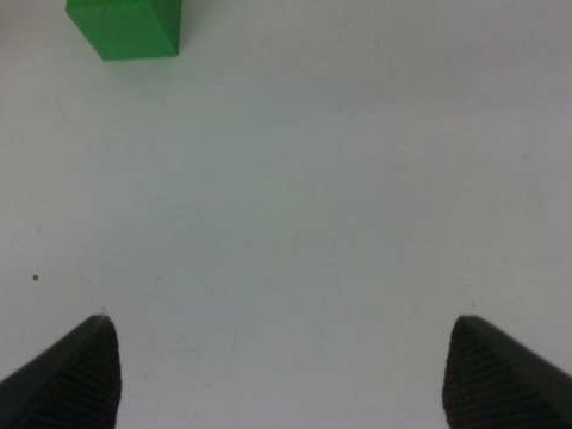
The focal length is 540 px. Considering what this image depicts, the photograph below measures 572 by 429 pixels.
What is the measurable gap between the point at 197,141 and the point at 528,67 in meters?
0.19

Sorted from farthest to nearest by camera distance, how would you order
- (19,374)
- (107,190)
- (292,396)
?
1. (107,190)
2. (292,396)
3. (19,374)

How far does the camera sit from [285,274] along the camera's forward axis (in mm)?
292

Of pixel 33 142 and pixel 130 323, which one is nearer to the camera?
pixel 130 323

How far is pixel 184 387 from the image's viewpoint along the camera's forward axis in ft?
0.92

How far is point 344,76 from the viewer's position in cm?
32.6

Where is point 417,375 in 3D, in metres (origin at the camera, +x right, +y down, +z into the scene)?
(0.064, 0.079, 0.271)

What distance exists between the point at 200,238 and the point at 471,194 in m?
0.15

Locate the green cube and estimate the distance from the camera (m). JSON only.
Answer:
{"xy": [124, 28], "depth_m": 0.315}

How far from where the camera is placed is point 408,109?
12.40 inches

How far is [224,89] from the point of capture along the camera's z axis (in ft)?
1.09

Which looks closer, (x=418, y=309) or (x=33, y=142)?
(x=418, y=309)

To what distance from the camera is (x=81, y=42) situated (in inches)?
13.98

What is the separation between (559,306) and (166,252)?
20.4 centimetres

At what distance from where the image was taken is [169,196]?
313 mm

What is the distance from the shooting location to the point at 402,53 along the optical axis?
32.7 centimetres

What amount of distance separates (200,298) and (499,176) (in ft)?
0.57

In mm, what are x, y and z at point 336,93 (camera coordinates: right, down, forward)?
(30, -72, 323)
